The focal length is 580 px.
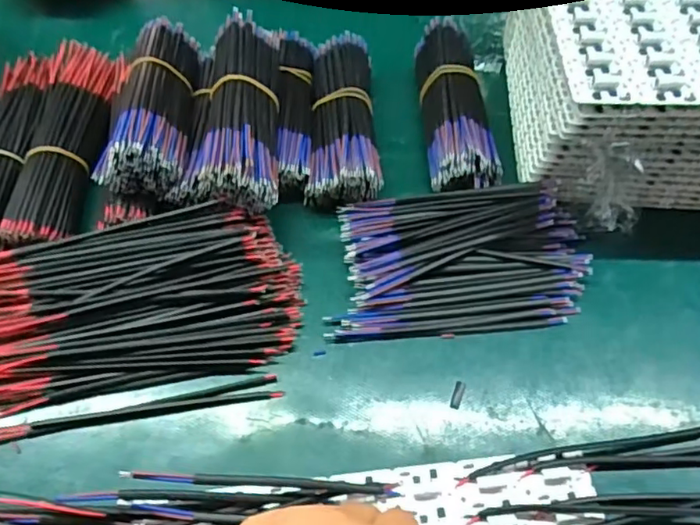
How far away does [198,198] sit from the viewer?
390 mm

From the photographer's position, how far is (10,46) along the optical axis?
1.685ft

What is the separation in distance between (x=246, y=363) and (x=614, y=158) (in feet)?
0.875

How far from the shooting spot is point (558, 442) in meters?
0.325

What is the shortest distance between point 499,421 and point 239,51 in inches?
11.89

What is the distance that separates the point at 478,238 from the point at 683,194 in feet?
0.483

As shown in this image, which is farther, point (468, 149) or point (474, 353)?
point (468, 149)

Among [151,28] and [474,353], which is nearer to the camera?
[474,353]

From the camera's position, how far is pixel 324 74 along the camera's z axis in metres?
0.453

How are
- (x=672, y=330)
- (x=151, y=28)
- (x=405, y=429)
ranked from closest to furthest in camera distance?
(x=405, y=429) < (x=672, y=330) < (x=151, y=28)

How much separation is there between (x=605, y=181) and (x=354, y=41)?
0.719ft

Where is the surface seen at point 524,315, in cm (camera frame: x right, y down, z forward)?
(11.0, 3.3, 36.9)

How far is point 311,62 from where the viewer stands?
18.54 inches

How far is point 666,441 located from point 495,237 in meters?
0.154

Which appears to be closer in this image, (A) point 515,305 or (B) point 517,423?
(B) point 517,423

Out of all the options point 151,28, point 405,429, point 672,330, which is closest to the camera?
point 405,429

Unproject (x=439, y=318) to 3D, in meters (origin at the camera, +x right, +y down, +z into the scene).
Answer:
(0.056, 0.035, 0.367)

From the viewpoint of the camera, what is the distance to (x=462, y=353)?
35.7cm

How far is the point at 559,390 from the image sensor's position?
343mm

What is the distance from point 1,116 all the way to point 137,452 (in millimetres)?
295

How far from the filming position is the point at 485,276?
15.01 inches

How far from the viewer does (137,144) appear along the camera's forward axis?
359mm

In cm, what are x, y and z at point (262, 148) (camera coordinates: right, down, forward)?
(-5.7, -7.3, 37.1)
